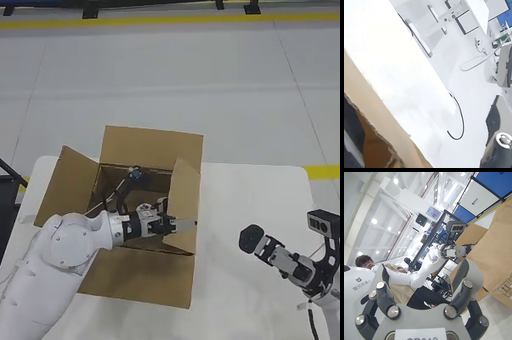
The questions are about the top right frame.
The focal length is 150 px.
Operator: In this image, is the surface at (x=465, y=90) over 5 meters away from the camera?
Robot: no
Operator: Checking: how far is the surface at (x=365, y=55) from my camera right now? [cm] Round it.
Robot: 40 centimeters
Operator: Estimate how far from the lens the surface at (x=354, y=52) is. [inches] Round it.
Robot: 15 inches
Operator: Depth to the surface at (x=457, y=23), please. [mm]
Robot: 2873 millimeters
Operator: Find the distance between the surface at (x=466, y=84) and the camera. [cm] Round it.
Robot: 242 centimeters
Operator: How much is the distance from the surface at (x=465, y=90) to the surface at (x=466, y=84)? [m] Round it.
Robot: 0.17 meters
